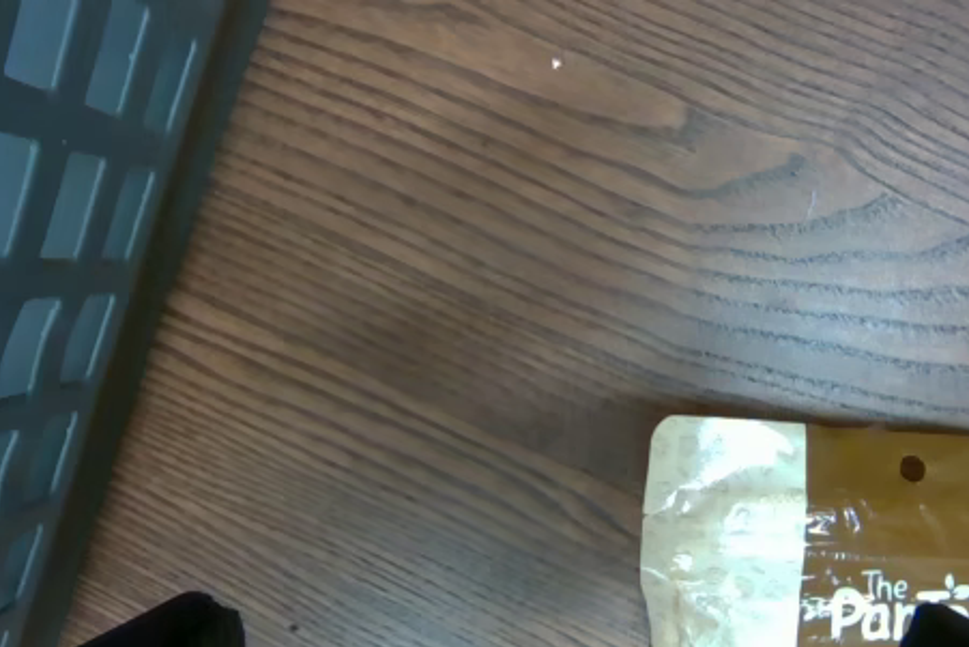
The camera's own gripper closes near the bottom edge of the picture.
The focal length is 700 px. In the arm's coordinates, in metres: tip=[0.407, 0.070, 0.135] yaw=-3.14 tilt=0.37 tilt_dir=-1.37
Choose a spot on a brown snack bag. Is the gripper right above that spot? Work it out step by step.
Brown snack bag: pixel (823, 527)
Spot straight below the gripper: (588, 449)
Error right in the picture: about 0.066 m
Error up in the picture: about -0.012 m
Picture right, in the arm's axes = (cos(yaw), sin(yaw)) = (cos(-3.14), sin(-3.14)) = (-1.000, -0.002)
Picture up, in the arm's axes = (-sin(yaw), cos(yaw)) = (0.002, -1.000)
Move = error right * picture right + error up * picture up = 0.066 * (-1.000, -0.002) + (-0.012) * (0.002, -1.000) = (-0.066, 0.012) m
New position = tip + move = (0.407, 0.070) + (-0.066, 0.012) = (0.341, 0.082) m
Distance to move = sqrt((-0.066)^2 + 0.012^2) = 0.067 m
Lined up (within 0.02 m)? 0.067 >= 0.02, so no
